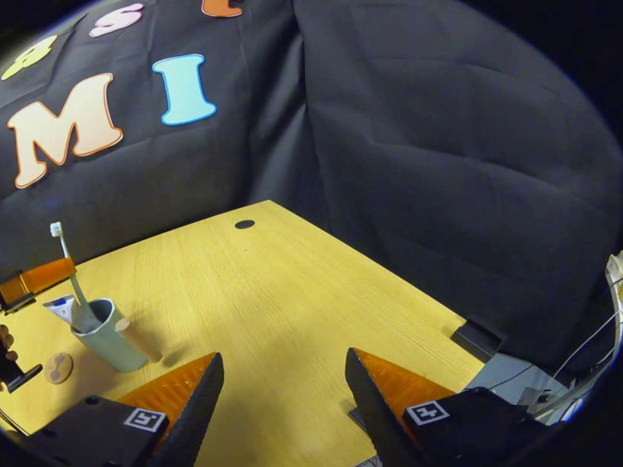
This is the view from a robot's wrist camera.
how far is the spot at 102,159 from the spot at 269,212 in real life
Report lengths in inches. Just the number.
20.4
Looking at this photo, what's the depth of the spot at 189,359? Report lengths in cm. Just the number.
23.6
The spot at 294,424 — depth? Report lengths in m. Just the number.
0.165
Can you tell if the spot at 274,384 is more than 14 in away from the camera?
no
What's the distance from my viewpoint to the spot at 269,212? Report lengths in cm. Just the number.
67.3
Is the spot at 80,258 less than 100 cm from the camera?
yes
